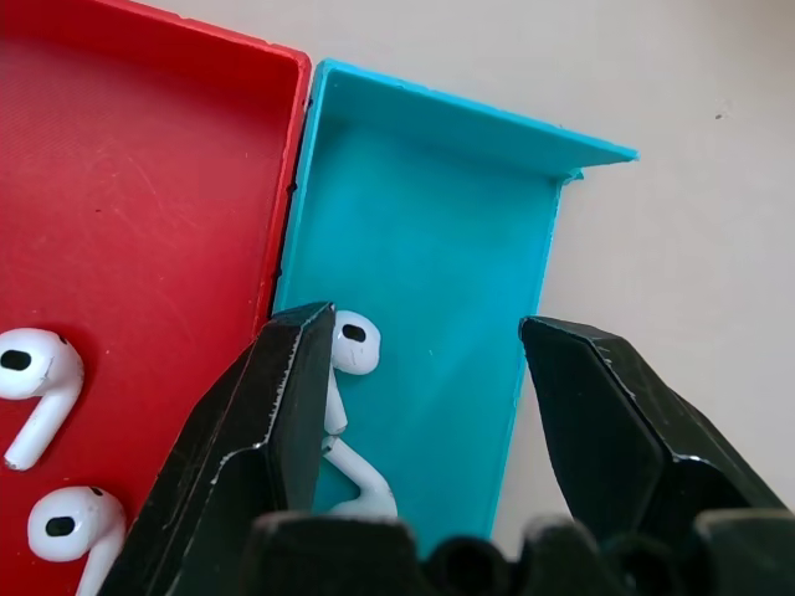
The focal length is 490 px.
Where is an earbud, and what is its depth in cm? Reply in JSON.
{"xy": [350, 349], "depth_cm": 11.5}
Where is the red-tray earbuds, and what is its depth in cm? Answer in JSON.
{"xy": [31, 371], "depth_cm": 9.8}
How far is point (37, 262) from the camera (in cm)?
10.6
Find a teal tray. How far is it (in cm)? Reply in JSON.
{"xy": [422, 188], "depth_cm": 12.4}
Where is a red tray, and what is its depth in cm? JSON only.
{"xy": [149, 162], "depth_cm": 11.0}
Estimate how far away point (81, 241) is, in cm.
10.8
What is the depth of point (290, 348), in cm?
7.7
